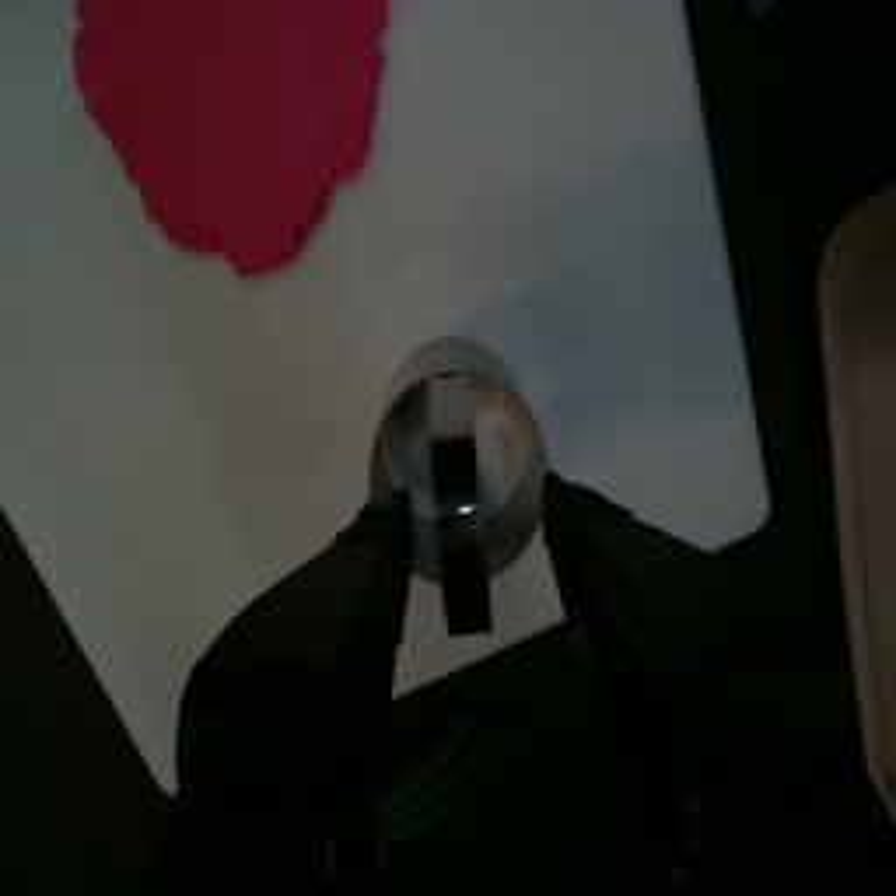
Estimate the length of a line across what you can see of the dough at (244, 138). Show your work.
Physical size: about 8.3 cm
Edges: (106, 138), (369, 138)
Size in pixels = 369 - 106 = 263 px
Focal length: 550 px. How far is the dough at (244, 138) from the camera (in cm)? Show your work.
Distance = focal length * physical size / size in pixels = 550 * 8.3 / 263 = 17.4 cm
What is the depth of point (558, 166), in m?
0.18
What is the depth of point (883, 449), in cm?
20.3
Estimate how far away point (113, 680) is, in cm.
22.2
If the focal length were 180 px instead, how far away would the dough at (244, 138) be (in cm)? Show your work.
Distance = focal length * physical size / size in pixels = 180 * 8.3 / 263 = 5.7 cm
